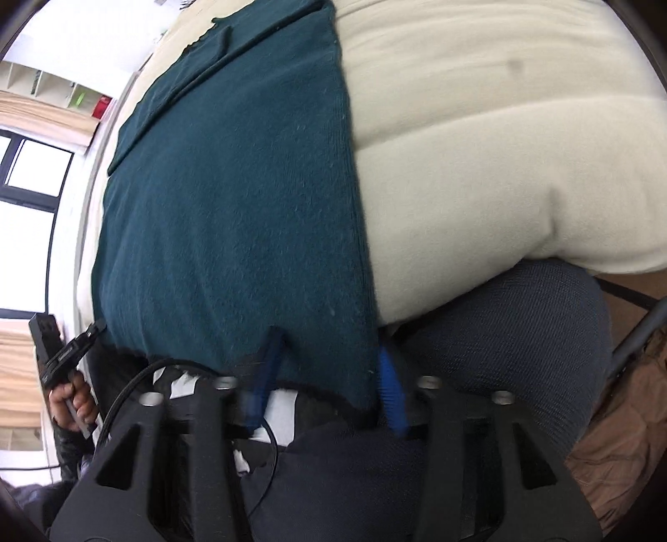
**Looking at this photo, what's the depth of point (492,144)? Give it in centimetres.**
Point (492,144) appears at a camera distance of 9.0 cm.

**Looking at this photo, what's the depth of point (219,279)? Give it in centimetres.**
Point (219,279) appears at a camera distance of 15.4 cm.

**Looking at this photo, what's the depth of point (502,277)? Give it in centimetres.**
Point (502,277) appears at a camera distance of 10.4 cm.

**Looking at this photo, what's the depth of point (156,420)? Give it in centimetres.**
Point (156,420) appears at a camera distance of 5.7 cm.

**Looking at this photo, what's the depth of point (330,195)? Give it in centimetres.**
Point (330,195) appears at a camera distance of 12.3 cm.

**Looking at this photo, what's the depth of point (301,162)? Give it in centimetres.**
Point (301,162) appears at a camera distance of 13.3 cm.

